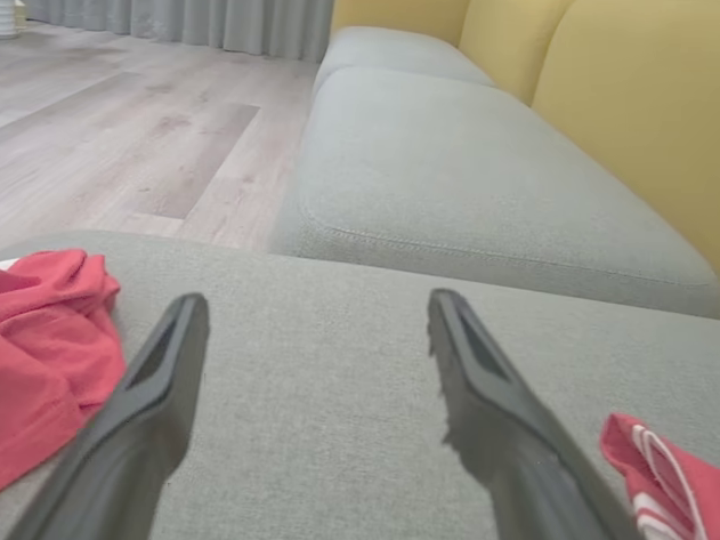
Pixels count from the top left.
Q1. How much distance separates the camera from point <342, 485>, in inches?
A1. Its depth is about 11.0 in.

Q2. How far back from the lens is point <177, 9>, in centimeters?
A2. Close to 354.7 cm.

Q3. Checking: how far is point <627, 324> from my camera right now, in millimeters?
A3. It's 484 mm away.

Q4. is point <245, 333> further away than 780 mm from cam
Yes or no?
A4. no

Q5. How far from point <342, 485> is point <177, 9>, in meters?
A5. About 3.931 m apart.

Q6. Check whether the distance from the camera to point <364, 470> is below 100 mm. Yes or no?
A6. no

